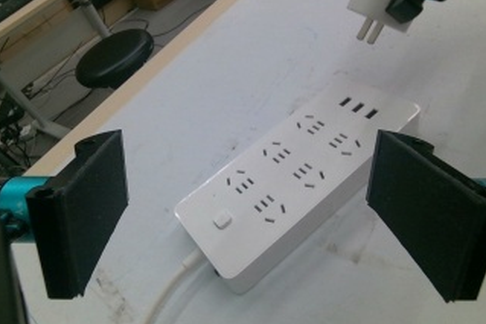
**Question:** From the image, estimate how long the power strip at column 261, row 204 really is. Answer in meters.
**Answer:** The object referred to as the power strip at column 261, row 204 is roughly 0.210 meters long.

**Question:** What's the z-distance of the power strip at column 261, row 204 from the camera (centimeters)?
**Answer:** The power strip at column 261, row 204 appears at a camera distance of 26.0 centimeters.

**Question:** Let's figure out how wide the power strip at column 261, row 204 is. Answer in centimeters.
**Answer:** For the power strip at column 261, row 204, the width is 9.0 centimeters.

